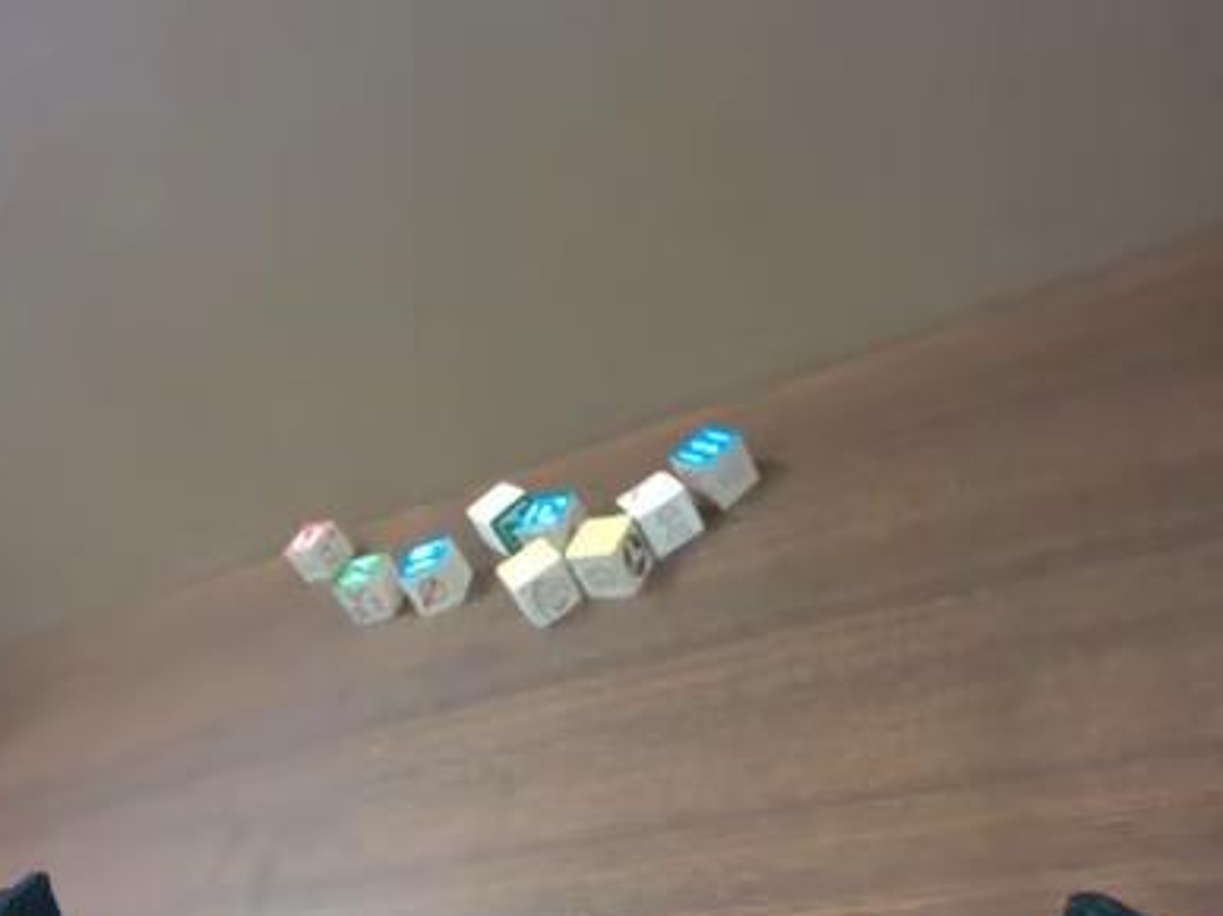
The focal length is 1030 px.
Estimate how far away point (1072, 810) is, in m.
0.318
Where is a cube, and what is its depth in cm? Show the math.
Location: (611, 557)
Endpoints: (592, 523), (628, 596)
Apparent size = √((628 − 592)² + (596 − 523)²) = 81 px
Actual size ≈ 4.2 cm
Depth = focal length × actual size / apparent size = 1030 × 4.2 / 81 = 53.4 cm
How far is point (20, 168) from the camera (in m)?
0.633
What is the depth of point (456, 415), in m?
0.693
